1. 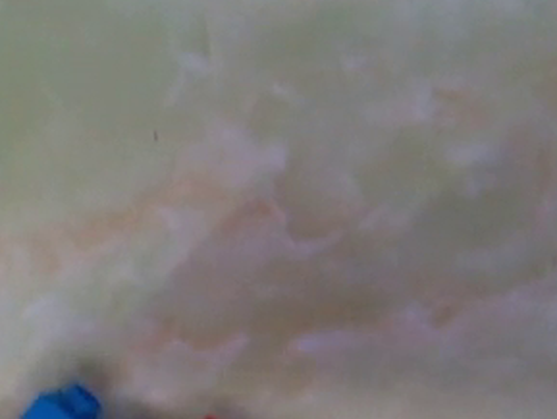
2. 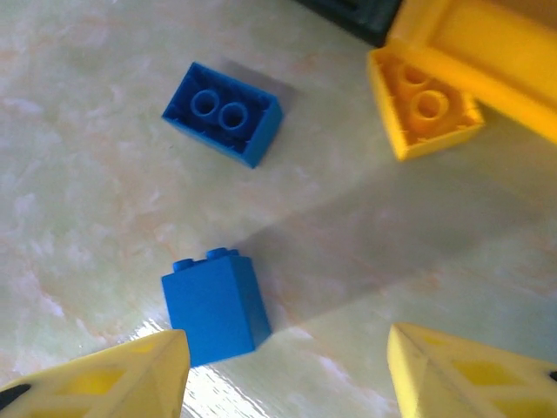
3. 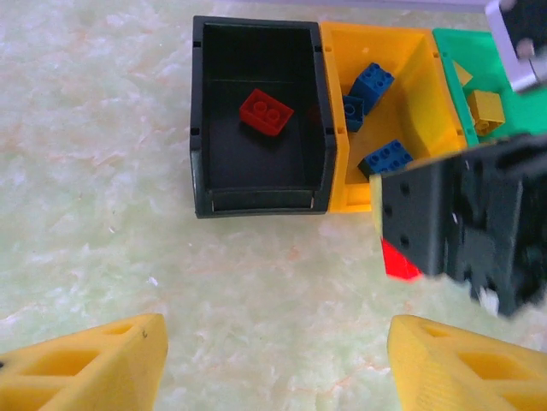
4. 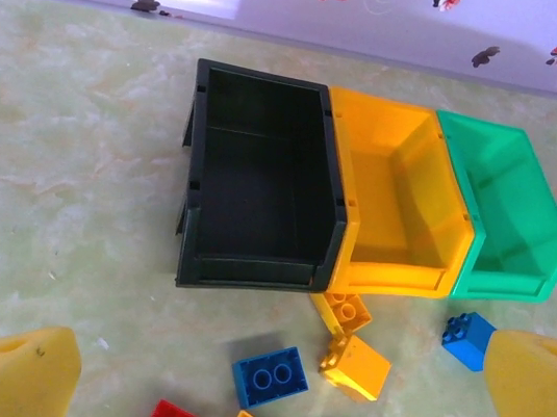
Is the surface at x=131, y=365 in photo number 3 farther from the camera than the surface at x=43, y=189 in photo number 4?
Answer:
No.
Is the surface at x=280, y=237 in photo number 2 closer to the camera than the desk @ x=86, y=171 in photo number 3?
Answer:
Yes.
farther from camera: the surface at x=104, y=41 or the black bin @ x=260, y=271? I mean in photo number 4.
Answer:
The surface at x=104, y=41.
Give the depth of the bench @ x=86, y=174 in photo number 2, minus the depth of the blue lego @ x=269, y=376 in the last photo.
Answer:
-10.6 cm.
